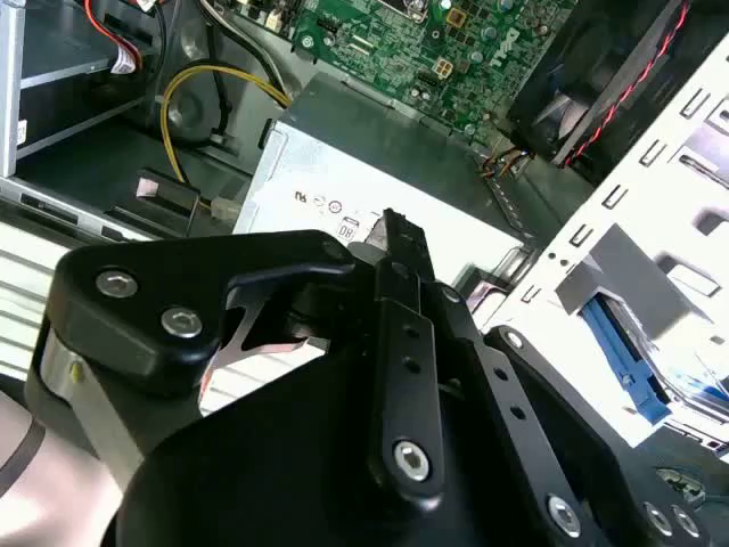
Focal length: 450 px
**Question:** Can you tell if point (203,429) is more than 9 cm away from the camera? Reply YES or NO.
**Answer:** NO

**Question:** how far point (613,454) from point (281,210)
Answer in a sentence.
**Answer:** The vector from point (613,454) to point (281,210) has a length of 17.2 cm.

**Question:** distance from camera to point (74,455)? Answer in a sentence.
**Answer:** The range from the camera to point (74,455) is 39.9 cm.

